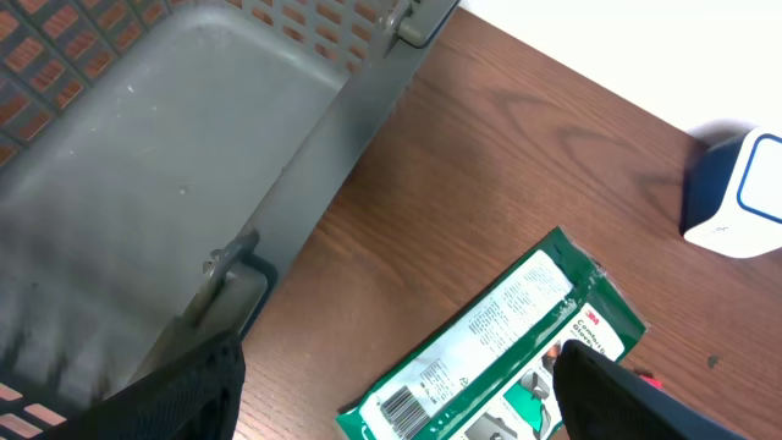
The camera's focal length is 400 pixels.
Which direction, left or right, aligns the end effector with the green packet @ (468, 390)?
right

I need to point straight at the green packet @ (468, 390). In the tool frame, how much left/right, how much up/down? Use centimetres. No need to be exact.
right by 7 and down by 22

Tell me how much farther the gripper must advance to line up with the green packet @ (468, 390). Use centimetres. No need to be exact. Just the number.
18

